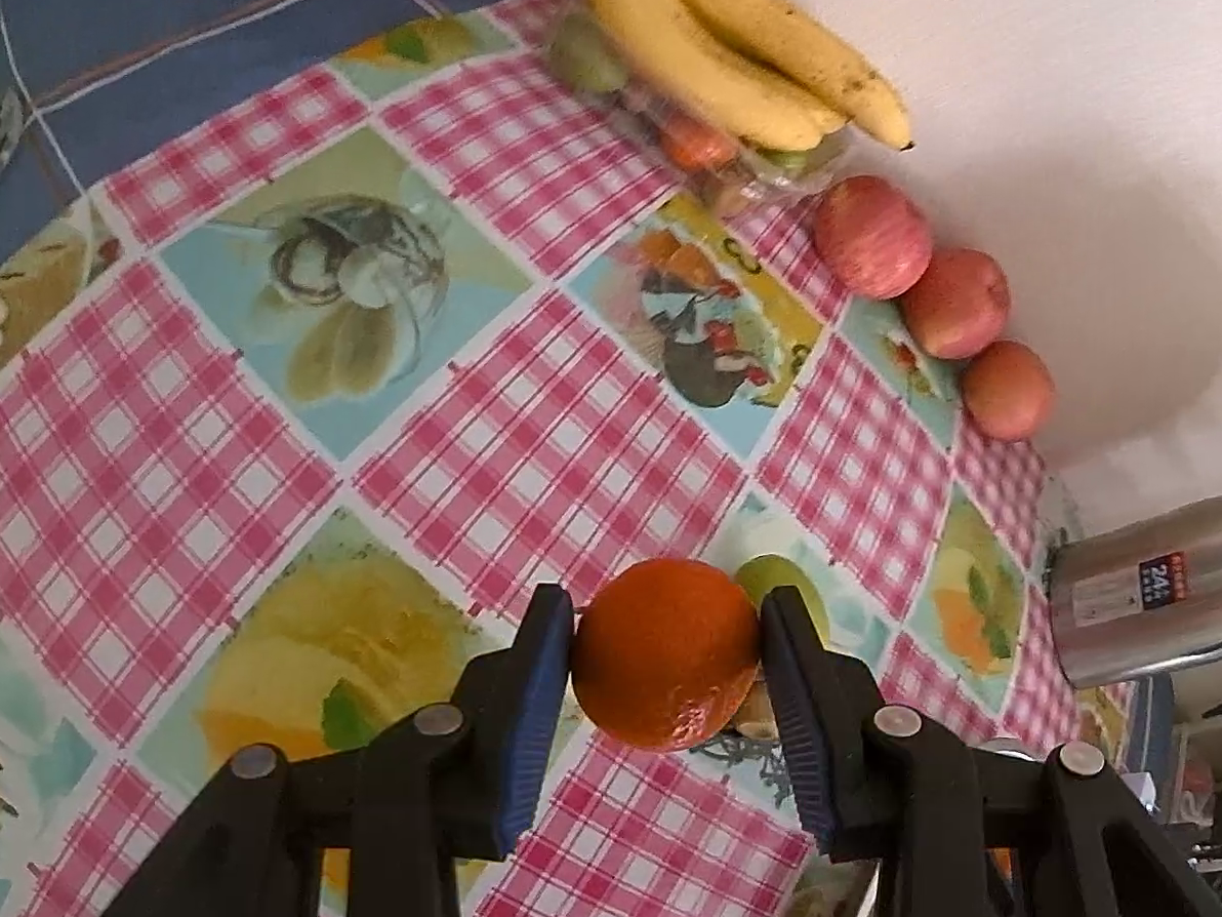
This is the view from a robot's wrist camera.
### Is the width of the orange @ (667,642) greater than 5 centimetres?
no

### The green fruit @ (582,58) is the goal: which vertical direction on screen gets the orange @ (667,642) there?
up

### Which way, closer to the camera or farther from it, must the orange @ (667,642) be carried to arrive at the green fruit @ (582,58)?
farther

